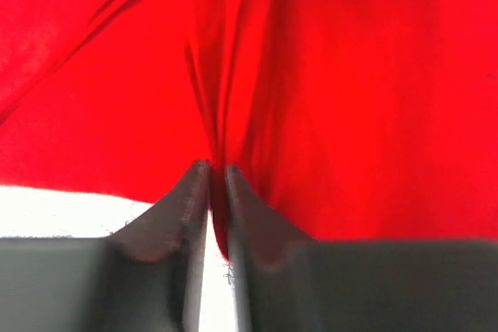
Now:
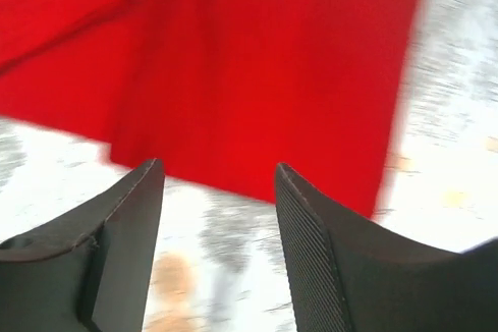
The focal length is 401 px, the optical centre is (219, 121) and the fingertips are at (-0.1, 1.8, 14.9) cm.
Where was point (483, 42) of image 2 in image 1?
out of view
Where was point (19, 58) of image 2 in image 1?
[26, 91]
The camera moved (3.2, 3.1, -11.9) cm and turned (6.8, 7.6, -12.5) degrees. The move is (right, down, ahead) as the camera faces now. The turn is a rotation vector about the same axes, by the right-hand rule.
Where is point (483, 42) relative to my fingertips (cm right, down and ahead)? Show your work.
Same point in image 1: out of view, so can't triangulate
Estimated depth ≈ 25.3 cm
Right of the camera ≈ 16.9 cm
Down from the camera ≈ -5.1 cm
From the fingertips = (right, down, depth) − fingertips = (16.9, -5.1, 25.3) − (-0.1, 1.8, 14.9) = (17.0, -6.9, 10.4) cm
Is that point where the fingertips would close? no
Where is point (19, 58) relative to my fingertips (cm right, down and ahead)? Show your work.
Same point in image 1: (26, 91)
Lens distortion: small
Without the rotation = (26, 91) rotated by (-6.8, -7.6, 12.5) degrees = (-35, 88)
Shift in x = -35 − 19 = -54 px
Pixels from centre = -35 − 219 = -254 px
Depth = (focal length × move right − pixels from centre × move ahead) / shift = (401 × 3.2 − (-254) × (-11.9)) / (-54) = (1283.2 − 3022.6) / (-54) = -1739.4 / (-54) = 32.2 cm
Right of the camera = (x − centre x) × depth / focal length = (19 − 219) × 32.2 / 401 = -16.1 cm
Down from the camera = (y − centre y) × depth / focal length = (58 − 121) × 32.2 / 401 = -5.1 cm
From the fingertips = (right, down, depth) − fingertips = (-16.1, -5.1, 32.2) − (-0.1, 1.8, 14.9) = (-16.0, -6.9, 17.3) cm
Is that point where the fingertips would close? no
